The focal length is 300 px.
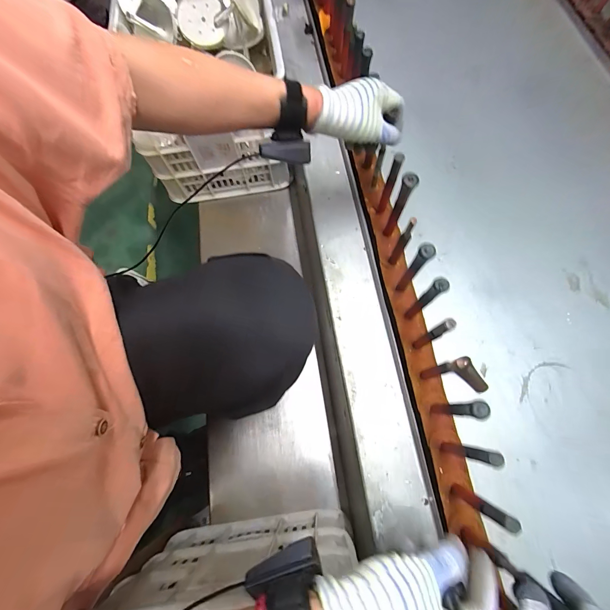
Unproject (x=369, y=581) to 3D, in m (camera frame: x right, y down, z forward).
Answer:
(0.054, 0.230, 0.252)

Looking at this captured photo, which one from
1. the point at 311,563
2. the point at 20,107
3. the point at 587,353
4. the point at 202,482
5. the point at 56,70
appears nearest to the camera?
the point at 20,107

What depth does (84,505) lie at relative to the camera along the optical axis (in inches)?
8.28

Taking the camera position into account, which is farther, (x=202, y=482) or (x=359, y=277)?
(x=202, y=482)

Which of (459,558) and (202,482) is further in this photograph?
(202,482)

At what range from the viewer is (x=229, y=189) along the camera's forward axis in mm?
820

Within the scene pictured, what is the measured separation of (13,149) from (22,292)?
0.106m

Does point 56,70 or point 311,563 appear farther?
point 311,563

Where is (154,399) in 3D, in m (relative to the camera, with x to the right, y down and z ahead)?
(-0.153, 0.096, 0.308)

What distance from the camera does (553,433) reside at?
45.6cm

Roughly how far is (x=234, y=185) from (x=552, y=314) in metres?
0.759

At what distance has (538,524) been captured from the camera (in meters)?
0.422

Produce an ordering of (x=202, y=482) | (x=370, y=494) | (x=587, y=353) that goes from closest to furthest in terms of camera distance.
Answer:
(x=370, y=494)
(x=587, y=353)
(x=202, y=482)

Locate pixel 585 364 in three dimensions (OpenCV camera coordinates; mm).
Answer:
(449, 96, 485)

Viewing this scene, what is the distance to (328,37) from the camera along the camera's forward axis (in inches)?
29.70

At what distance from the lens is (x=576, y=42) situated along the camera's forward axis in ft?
2.419

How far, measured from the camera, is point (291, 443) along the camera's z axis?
24.82 inches

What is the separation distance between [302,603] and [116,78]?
0.469 meters

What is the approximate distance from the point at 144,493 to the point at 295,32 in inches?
41.93

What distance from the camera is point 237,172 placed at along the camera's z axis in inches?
31.05

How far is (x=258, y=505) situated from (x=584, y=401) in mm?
590

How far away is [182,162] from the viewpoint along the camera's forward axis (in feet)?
2.325

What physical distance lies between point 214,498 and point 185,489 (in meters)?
0.095
